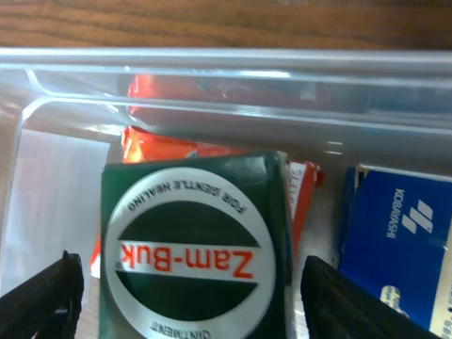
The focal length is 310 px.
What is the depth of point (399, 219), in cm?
10.5
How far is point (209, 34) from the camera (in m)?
0.163
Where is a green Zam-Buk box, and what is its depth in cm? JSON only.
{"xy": [196, 263], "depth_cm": 9.1}
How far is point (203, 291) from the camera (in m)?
0.091
